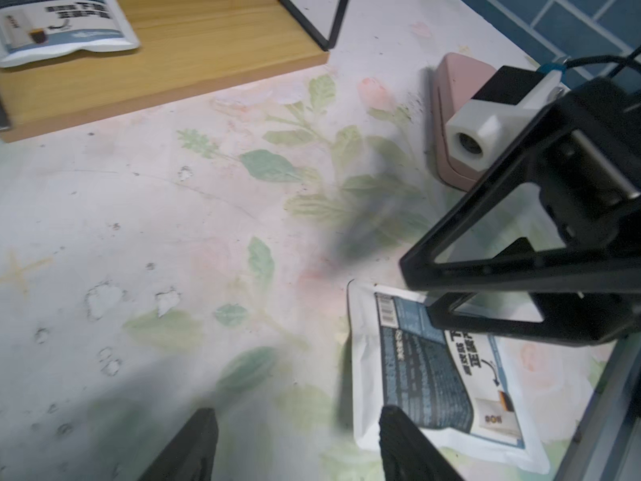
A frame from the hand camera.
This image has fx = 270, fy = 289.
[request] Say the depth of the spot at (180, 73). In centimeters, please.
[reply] 22.4 centimeters
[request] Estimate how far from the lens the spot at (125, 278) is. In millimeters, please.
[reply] 151 millimeters
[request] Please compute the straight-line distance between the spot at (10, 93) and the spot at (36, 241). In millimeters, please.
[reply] 108 millimeters
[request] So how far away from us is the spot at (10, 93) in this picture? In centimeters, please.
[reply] 17.3 centimeters
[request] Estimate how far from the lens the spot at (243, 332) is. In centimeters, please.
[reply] 15.7 centimeters
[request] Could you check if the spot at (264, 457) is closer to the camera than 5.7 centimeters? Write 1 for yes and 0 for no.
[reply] 0
